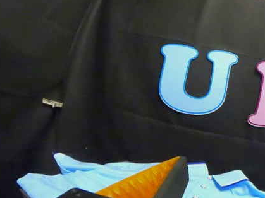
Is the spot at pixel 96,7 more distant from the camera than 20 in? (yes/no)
Yes
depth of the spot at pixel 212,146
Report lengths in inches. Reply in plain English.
Roughly 31.1 in.
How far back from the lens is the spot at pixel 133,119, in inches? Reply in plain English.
Roughly 38.2 in.
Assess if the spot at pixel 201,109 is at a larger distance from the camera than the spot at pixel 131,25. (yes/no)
No
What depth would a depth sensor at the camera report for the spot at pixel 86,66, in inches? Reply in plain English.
Maybe 43.8 in.
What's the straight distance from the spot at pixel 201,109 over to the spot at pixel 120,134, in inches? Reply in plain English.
My estimate is 16.8 in.
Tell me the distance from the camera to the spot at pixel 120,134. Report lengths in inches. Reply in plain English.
Approximately 39.5 in.
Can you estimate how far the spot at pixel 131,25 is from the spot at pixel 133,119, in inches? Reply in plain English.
About 21.1 in.
